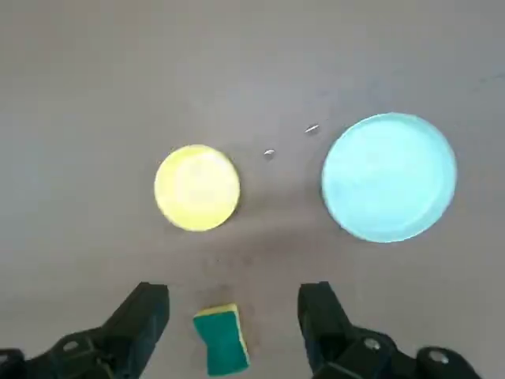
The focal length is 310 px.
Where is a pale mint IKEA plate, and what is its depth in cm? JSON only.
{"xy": [389, 176], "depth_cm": 44.6}
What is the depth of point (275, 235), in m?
0.47
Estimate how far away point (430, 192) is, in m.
0.44
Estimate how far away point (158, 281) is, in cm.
49.9
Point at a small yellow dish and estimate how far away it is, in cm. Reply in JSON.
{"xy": [196, 187], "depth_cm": 46.4}
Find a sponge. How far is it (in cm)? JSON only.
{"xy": [222, 338], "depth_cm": 47.0}
